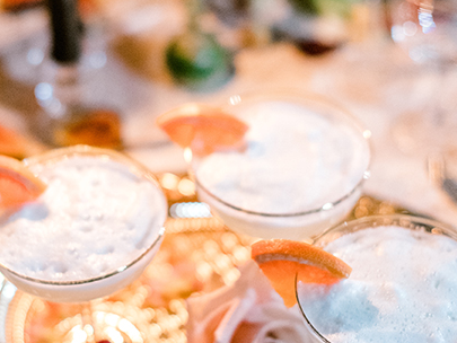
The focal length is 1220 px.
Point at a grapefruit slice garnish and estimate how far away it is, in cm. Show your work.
Pixel: (295, 264)
Opposite edges: (252, 257), (349, 274)
Size in the image = sqrt((349 - 252)**2 + (274 - 257)**2) = 98 px
True size ~ 4.9 cm
Distance from the camera = focal length * true size / size in the image = 1220 * 4.9 / 98 = 61.0 cm
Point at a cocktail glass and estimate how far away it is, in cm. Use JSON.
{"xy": [400, 323], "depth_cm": 61.1}
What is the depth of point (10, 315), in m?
0.689
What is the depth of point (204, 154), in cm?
73.3
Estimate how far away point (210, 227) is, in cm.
75.8
